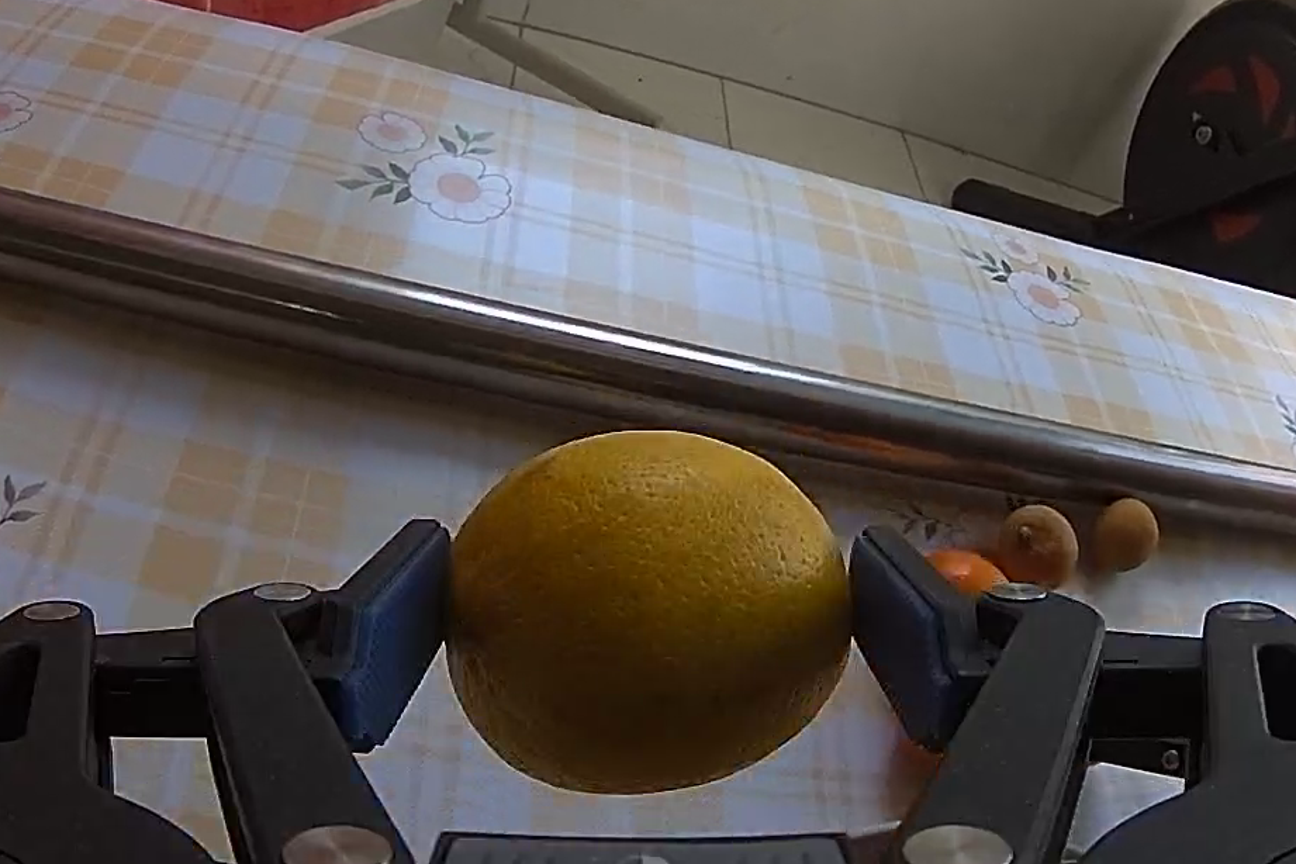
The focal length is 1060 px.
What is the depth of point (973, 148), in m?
1.60
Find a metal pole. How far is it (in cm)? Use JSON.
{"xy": [386, 294], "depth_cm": 29.6}
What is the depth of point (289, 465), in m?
0.28
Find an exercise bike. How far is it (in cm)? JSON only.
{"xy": [1286, 132], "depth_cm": 111.0}
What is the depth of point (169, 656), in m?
0.09
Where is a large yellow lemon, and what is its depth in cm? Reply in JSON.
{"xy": [649, 611], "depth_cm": 11.6}
